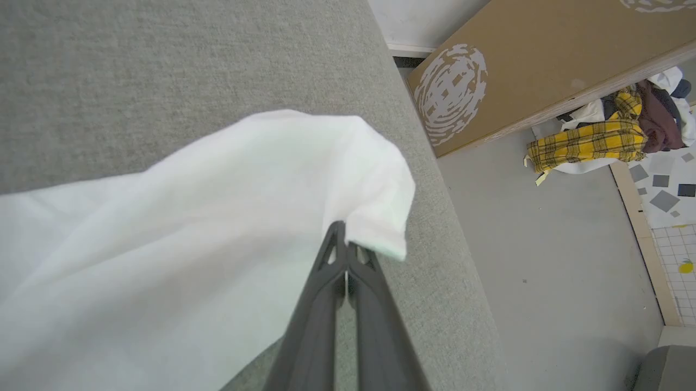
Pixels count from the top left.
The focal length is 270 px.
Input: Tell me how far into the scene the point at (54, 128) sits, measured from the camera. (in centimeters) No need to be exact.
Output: 9 cm
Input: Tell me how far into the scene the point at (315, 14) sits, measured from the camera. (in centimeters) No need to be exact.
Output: 17 cm
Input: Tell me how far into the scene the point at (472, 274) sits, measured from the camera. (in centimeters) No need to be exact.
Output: 18 cm
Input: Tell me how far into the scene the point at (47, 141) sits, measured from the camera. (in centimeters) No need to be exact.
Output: 8 cm
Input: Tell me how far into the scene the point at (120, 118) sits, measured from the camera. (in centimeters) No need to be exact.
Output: 10 cm
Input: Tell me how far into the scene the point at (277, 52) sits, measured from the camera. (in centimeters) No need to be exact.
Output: 14 cm
